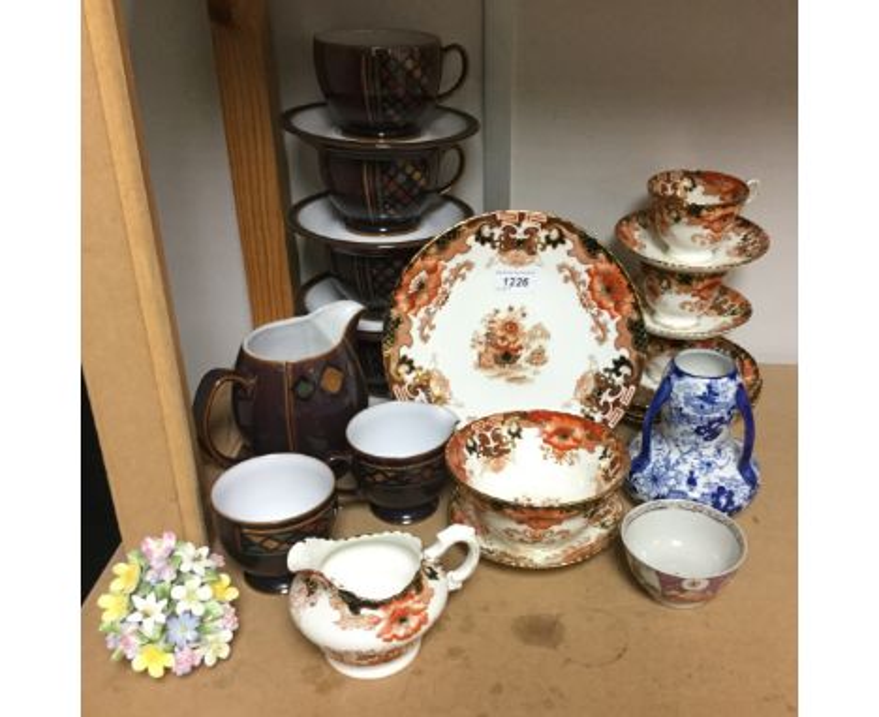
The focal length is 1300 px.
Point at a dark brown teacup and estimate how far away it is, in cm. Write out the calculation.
Position in the image: (382, 77)
Opposite edges: (318, 77), (466, 76)
Apparent size = √((466 - 318)² + (77 - 76)²) = 148 px
Real size ≈ 11.8 cm
Depth = focal length × real size / apparent size = 1300 × 11.8 / 148 = 103.6 cm
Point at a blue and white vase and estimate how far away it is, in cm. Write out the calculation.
Position in the image: (695, 436)
Opposite edges: (692, 500), (705, 350)
Apparent size = √((705 - 692)² + (500 - 350)²) = 151 px
Real size ≈ 12.1 cm
Depth = focal length × real size / apparent size = 1300 × 12.1 / 151 = 104.2 cm
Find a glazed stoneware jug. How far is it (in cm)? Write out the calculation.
Position in the image: (374, 595)
Opposite edges: (295, 624), (478, 556)
Apparent size = √((478 - 295)² + (624 - 556)²) = 195 px
Real size ≈ 13.7 cm
Depth = focal length × real size / apparent size = 1300 × 13.7 / 195 = 91.3 cm
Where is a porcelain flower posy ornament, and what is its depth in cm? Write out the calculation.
Position in the image: (169, 607)
Opposite edges: (149, 674), (190, 543)
Apparent size = √((190 - 149)² + (674 - 543)²) = 137 px
Real size ≈ 9.9 cm
Depth = focal length × real size / apparent size = 1300 × 9.9 / 137 = 93.9 cm
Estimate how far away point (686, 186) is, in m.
1.16
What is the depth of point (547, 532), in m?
0.98
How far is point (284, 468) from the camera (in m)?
1.03
